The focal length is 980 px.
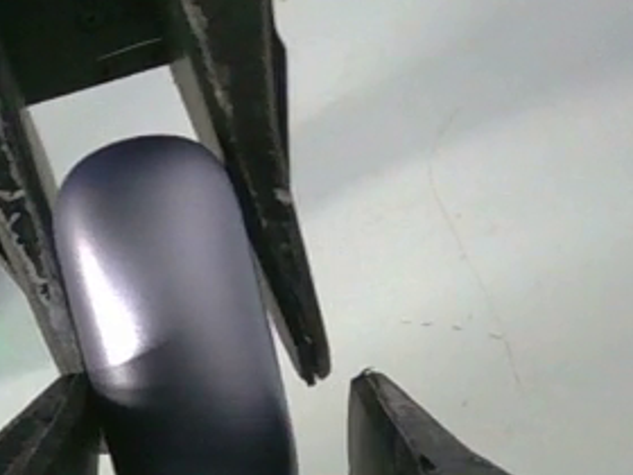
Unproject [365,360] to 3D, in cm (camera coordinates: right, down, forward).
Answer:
(2.3, 6.1, 48.2)

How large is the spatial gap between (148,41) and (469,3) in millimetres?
405

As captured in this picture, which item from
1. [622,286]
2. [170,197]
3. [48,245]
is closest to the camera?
[170,197]

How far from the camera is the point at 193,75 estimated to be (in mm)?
154

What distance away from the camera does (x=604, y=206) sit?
46.8 centimetres

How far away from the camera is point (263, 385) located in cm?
12.9

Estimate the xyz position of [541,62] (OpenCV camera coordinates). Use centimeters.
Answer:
(11.7, -9.2, 53.0)

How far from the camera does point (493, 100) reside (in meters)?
0.528

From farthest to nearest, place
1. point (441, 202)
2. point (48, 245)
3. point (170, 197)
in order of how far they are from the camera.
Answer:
point (441, 202)
point (48, 245)
point (170, 197)

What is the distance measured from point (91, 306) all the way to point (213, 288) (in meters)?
0.017

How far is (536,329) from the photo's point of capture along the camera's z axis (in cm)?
45.1

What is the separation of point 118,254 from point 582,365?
34.2 cm

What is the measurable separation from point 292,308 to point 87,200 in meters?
0.043

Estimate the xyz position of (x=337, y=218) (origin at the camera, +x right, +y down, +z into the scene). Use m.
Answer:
(0.010, -0.010, 0.534)

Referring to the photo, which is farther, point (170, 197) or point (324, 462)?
point (324, 462)

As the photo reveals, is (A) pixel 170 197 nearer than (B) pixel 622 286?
Yes

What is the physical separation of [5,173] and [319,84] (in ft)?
1.506

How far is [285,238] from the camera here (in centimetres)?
15.5

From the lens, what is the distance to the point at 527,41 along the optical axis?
1.771 feet

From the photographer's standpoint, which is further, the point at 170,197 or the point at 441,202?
the point at 441,202

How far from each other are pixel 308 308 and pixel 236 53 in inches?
1.66

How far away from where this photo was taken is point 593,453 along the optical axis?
412 mm

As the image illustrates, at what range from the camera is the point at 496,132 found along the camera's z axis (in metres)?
0.518
